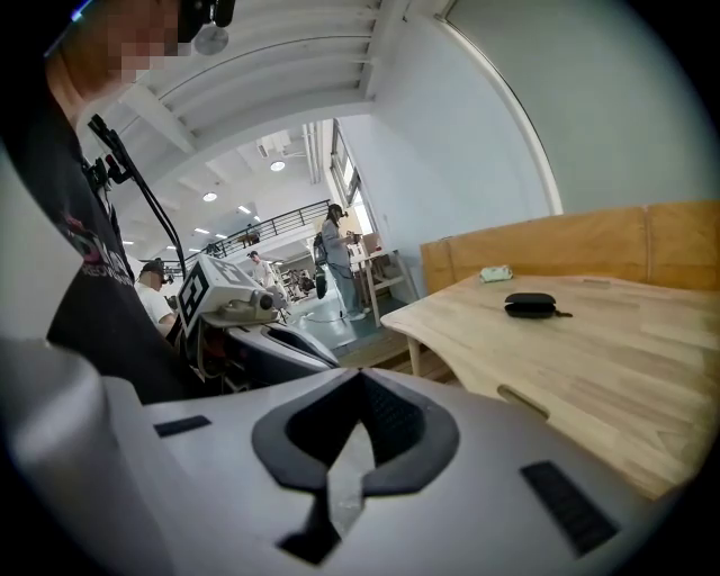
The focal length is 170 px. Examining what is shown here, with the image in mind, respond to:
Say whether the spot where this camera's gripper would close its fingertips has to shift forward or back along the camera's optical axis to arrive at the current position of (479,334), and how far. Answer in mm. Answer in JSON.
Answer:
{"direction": "forward", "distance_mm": 329}

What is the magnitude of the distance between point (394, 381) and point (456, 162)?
135.1 cm

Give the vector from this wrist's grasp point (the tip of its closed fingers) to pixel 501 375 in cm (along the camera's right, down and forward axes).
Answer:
(31.2, 14.2, 16.9)

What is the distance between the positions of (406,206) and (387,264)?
995 mm

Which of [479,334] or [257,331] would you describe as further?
[479,334]

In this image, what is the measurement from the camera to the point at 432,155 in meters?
1.070

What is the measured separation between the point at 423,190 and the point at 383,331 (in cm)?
140.1

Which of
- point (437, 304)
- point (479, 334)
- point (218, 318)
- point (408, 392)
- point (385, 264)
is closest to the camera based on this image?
point (408, 392)

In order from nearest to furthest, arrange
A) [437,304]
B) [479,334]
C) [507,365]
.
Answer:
[507,365] → [479,334] → [437,304]

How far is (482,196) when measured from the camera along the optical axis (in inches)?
32.89

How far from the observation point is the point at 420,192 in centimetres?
140.9

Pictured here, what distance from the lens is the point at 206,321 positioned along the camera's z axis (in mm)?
112

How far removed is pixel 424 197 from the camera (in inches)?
54.00

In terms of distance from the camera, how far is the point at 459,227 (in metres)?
1.115

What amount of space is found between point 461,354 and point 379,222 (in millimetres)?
2393

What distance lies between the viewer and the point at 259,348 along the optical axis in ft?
0.395

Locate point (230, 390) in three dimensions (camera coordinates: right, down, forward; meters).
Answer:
(-0.121, 0.100, 0.121)

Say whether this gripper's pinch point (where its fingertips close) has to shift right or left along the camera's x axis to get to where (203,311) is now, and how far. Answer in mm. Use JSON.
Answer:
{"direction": "left", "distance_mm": 130}

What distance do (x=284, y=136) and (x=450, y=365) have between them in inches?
237.57

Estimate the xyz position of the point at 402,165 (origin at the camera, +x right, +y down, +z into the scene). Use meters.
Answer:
(0.434, -1.204, 1.489)

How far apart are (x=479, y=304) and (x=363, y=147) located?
8.531ft

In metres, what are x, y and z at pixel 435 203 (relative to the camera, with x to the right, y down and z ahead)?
(0.637, -0.679, 1.264)

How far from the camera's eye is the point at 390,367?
4.402 ft

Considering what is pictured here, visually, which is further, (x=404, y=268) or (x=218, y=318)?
(x=404, y=268)

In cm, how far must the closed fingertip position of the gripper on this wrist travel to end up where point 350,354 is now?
158.2

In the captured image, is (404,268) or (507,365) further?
(404,268)

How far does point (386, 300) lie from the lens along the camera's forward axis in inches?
99.44
